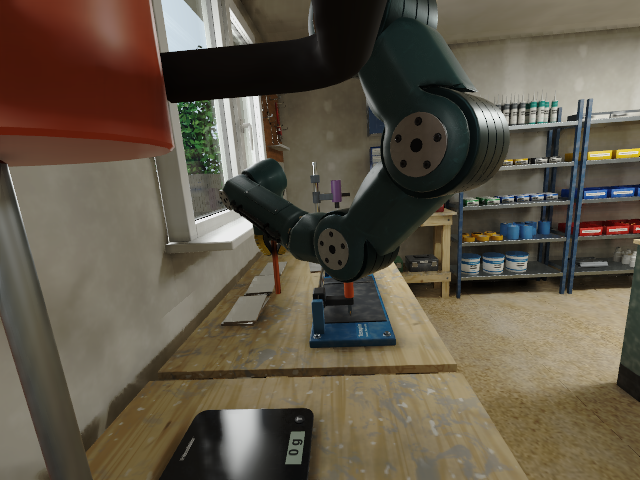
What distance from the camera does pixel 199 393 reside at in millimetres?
664

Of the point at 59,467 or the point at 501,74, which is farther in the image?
the point at 501,74

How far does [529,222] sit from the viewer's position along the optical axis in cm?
307.6

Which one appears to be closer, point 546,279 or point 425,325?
point 425,325

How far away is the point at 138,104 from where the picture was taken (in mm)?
76

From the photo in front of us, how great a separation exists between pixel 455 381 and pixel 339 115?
9.686 ft

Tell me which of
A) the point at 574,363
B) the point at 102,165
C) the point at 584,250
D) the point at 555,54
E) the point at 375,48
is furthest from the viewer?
the point at 584,250

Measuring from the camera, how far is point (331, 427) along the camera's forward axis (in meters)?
0.552

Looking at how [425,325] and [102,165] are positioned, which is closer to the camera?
[102,165]

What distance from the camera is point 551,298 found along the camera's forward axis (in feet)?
9.635

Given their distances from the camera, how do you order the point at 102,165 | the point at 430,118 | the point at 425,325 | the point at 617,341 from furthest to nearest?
1. the point at 617,341
2. the point at 425,325
3. the point at 102,165
4. the point at 430,118

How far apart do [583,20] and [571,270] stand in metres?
2.168

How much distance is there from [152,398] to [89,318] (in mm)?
222

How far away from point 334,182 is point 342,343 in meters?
1.784

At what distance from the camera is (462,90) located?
29.0 centimetres

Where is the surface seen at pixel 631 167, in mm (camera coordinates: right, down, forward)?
(3099, -721, 3119)

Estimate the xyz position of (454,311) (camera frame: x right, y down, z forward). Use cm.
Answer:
(120.6, 64.1, 281.2)

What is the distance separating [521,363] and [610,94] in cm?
280.1

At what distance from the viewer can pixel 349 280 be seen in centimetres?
38.7

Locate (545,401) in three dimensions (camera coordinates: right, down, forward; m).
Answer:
(1.227, 0.879, 1.707)

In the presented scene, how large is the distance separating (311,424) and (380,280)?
77.8 cm

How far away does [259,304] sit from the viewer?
1063mm

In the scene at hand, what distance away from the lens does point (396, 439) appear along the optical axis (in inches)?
20.43
